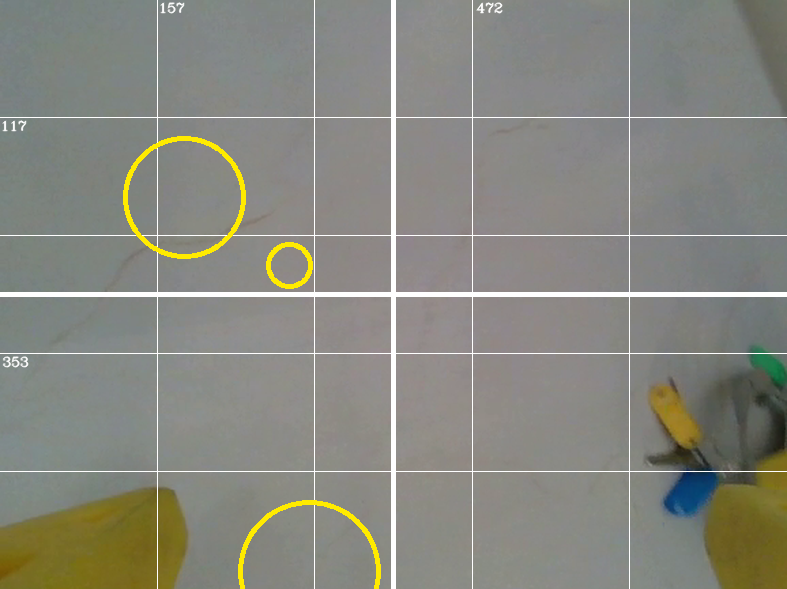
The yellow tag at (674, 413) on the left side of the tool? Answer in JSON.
{"estimate": false}
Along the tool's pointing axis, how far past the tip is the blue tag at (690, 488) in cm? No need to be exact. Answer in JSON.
{"estimate_cm": 21}
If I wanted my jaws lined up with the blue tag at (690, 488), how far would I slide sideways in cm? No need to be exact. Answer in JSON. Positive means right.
{"right_cm": 17}
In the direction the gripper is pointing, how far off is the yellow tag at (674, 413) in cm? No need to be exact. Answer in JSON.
{"estimate_cm": 24}
